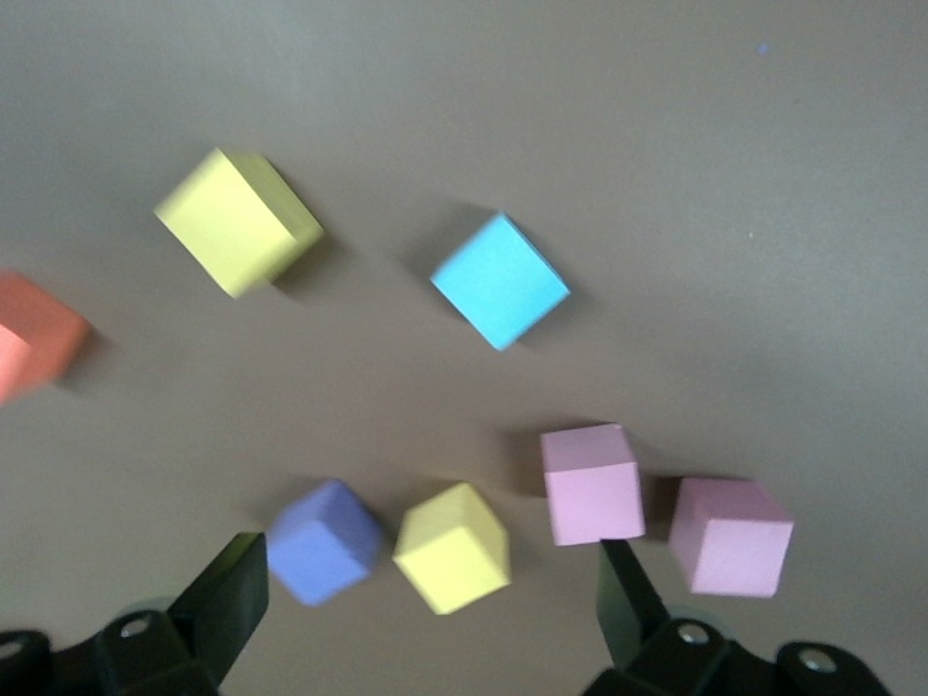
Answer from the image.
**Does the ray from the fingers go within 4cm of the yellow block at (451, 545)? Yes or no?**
No

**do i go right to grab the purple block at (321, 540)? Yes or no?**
No

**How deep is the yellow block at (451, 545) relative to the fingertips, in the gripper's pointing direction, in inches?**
9.0in in the pointing direction.

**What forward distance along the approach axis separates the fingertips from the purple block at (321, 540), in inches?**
Around 9.3in forward.

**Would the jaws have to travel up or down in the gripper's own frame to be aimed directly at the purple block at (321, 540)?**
Move down.

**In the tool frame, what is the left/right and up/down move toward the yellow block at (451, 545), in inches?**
Go 0.1in left and 3.7in down.

